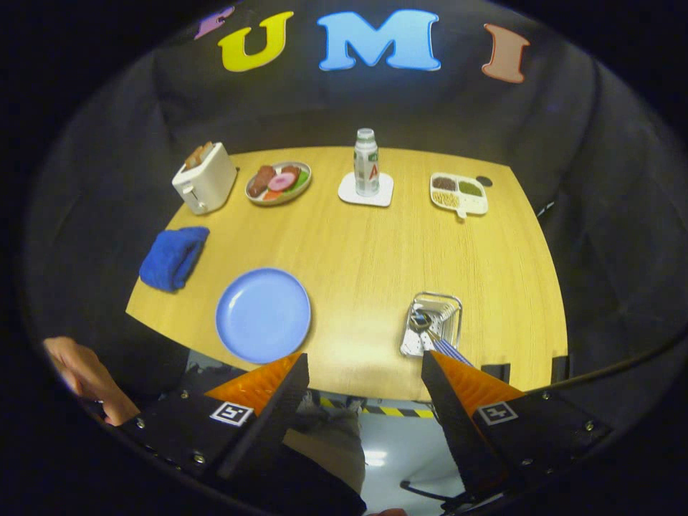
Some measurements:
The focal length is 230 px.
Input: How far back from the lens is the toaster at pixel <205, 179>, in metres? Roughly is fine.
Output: Roughly 0.54 metres from the viewpoint.
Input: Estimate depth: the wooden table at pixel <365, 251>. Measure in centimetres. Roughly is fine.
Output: Close to 49 centimetres.
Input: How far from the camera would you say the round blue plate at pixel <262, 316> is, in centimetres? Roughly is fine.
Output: Somewhere near 42 centimetres.
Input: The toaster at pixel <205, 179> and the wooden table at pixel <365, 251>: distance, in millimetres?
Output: Around 498 millimetres.
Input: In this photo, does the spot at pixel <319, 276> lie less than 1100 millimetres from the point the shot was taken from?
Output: Yes.
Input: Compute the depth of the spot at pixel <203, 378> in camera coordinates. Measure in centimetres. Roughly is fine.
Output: It's 67 centimetres away.
